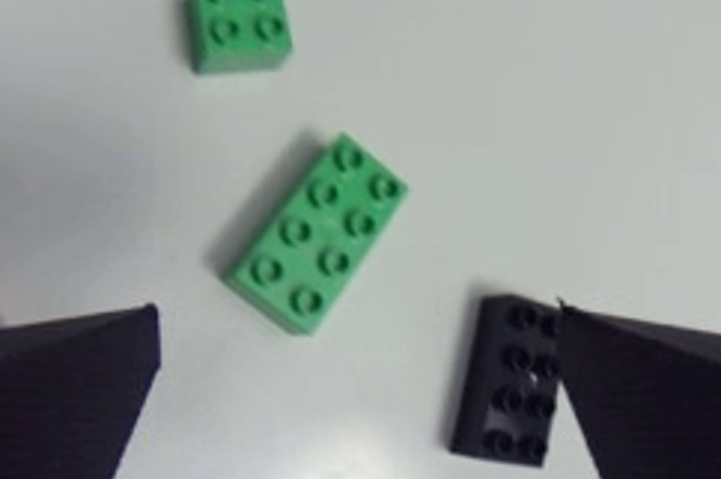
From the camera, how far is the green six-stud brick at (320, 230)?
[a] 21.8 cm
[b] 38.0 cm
[a] 21.8 cm
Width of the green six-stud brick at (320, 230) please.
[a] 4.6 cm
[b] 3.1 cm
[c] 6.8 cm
[b] 3.1 cm
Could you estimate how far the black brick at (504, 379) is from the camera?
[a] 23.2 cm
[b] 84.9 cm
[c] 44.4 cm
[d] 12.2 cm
[a] 23.2 cm
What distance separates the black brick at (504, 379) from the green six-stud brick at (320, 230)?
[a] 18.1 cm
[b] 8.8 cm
[b] 8.8 cm
